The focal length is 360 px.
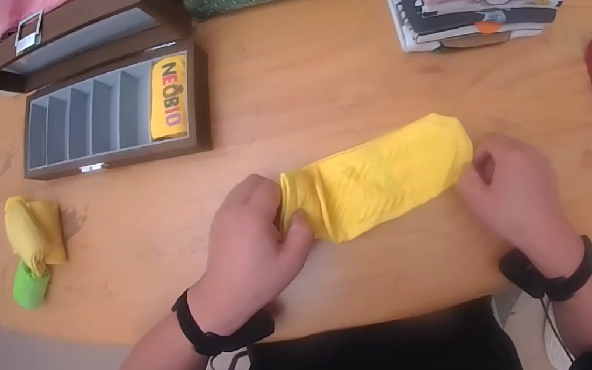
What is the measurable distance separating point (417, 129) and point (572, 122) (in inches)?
8.47

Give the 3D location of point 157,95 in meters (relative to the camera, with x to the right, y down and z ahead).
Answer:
(-0.163, -0.095, 0.381)

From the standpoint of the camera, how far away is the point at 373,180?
1.217ft

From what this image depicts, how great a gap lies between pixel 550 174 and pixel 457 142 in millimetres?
104

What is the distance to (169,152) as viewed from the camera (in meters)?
0.38

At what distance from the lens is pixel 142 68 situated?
0.39 meters

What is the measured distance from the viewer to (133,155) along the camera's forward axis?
0.39m

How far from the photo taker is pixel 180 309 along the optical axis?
327 millimetres

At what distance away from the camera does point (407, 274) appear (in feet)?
1.21

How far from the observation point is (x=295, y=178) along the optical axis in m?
0.35

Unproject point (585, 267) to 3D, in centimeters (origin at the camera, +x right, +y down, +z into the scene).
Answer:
(26.7, 9.3, 25.5)

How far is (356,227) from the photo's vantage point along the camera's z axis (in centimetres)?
37.2

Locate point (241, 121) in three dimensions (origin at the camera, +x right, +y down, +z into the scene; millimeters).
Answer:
(-65, -71, 410)

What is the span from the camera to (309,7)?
1.311ft
